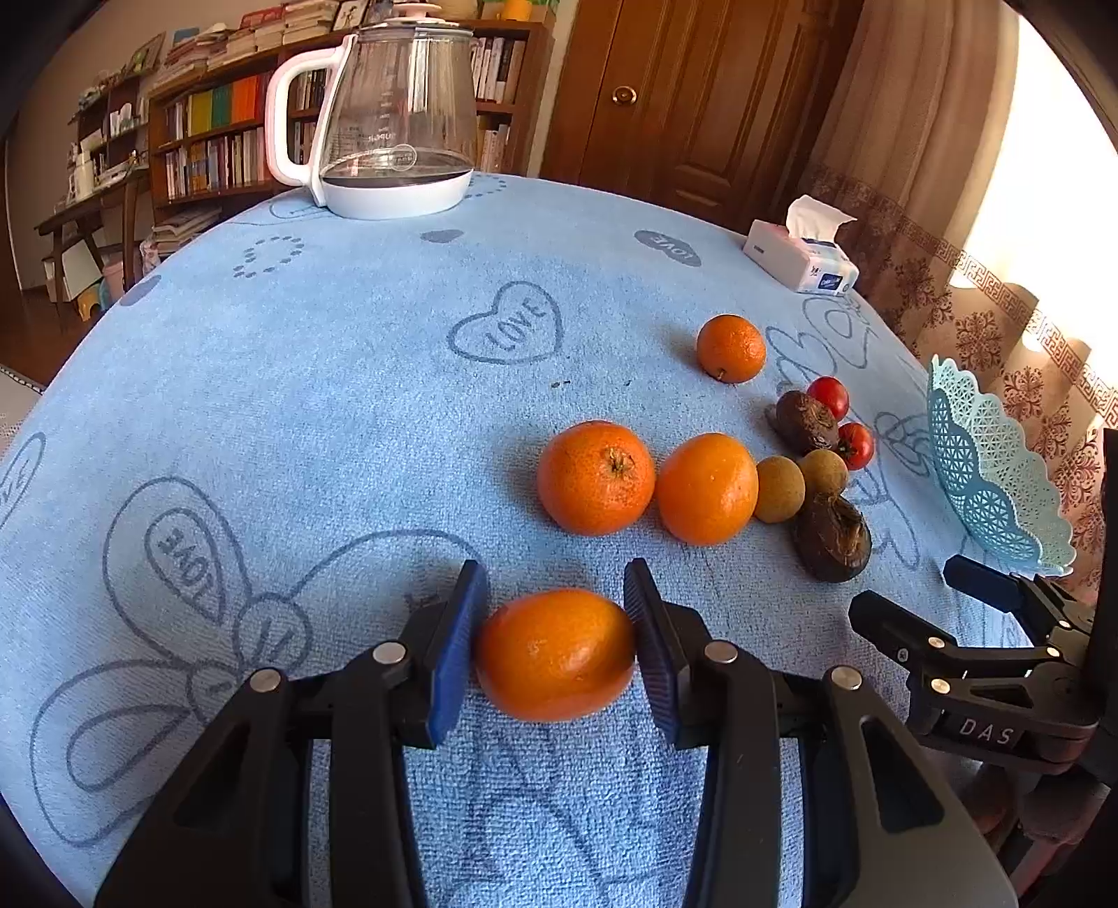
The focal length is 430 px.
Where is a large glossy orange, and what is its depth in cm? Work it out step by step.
Position in the image: (595, 474)
Edge pixels: (542, 504), (647, 452)
Size in pixels = √((647 - 542)² + (504 - 452)²) = 117 px
Real size ≈ 3.9 cm
Depth = focal length · real size / size in pixels = 430 · 3.9 / 117 = 14.3 cm
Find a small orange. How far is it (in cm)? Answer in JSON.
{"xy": [553, 657], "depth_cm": 8.9}
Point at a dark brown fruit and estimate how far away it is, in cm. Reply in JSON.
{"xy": [832, 540], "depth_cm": 14.5}
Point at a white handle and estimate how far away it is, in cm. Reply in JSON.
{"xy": [297, 174], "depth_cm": 27.0}
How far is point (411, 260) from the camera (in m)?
0.249
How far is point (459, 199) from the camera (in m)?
0.343
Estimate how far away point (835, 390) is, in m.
0.216
